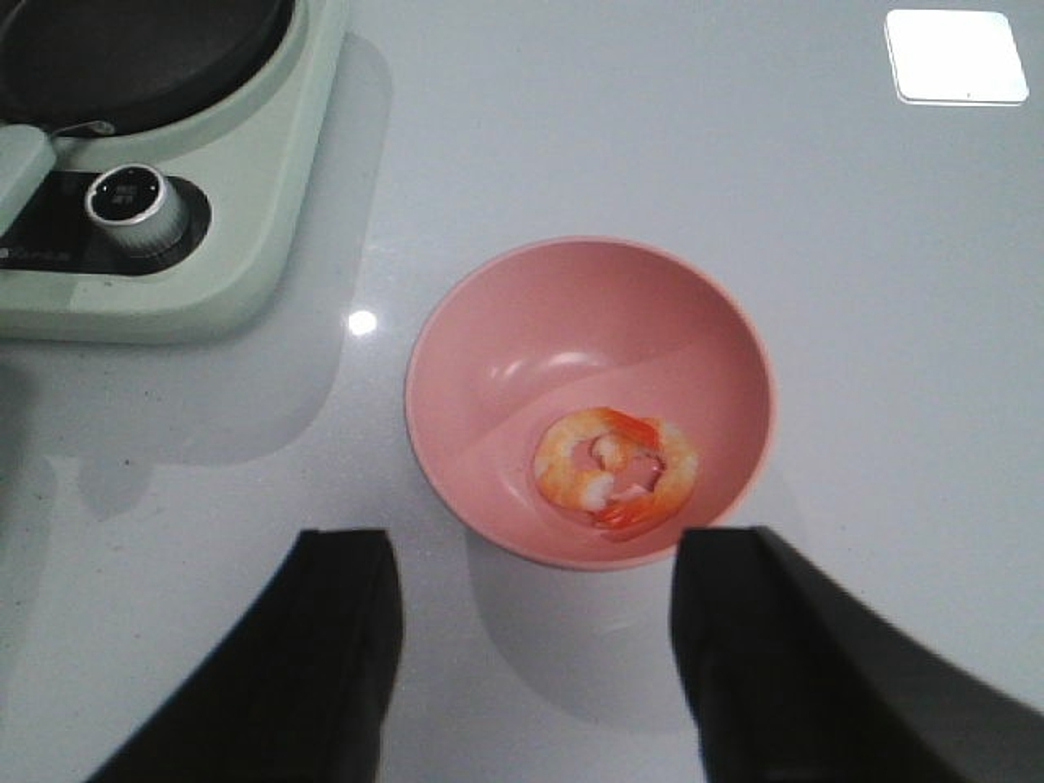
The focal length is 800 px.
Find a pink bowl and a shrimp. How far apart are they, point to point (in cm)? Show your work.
Pink bowl: at (566, 325), depth ≈ 34.2 cm
Shrimp: at (575, 488), depth ≈ 32.2 cm
Gap in the image plane ≈ 6.7 cm
Depth gap = 34.2 − 32.2 = 2.0 cm
Straight-line distance = √(gap in the image plane² + depth gap²) = √(6.7² + 2.0²) = 7.0 cm
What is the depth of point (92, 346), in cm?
37.7
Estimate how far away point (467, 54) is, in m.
0.461
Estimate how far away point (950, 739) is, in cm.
6.9
